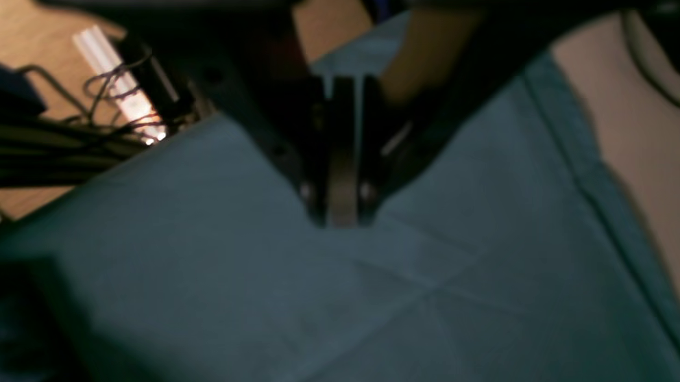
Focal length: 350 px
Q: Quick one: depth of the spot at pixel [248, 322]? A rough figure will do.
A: 25cm or so.
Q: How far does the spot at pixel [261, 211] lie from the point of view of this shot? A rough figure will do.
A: Maybe 25cm.
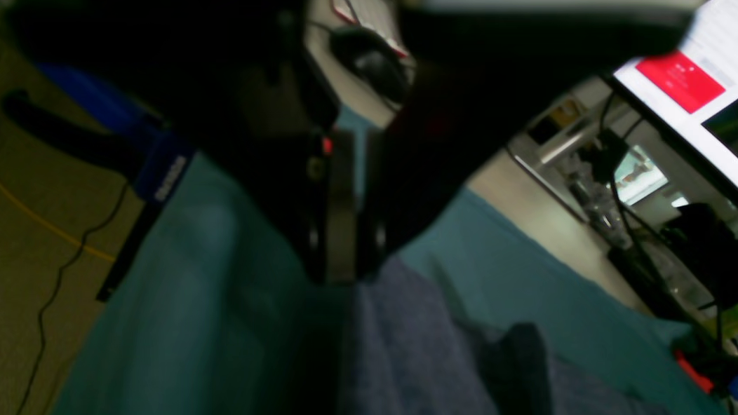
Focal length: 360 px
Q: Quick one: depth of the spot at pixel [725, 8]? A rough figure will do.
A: 62cm or so.
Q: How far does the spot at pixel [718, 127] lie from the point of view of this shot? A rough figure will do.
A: Maybe 59cm.
